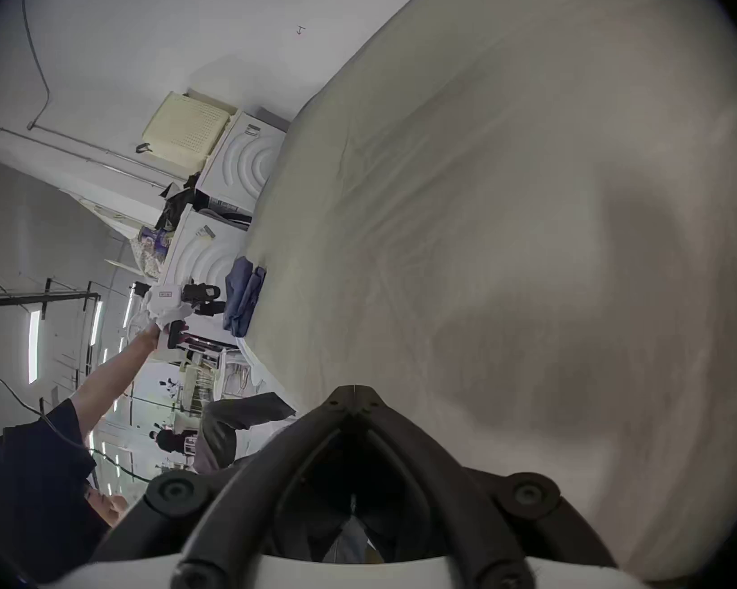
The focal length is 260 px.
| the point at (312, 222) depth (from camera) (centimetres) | 37.4 |
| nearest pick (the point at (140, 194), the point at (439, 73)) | point at (439, 73) |
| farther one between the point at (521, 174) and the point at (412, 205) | point at (412, 205) |
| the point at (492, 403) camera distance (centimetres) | 10.9 |
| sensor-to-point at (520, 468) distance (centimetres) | 8.6 |
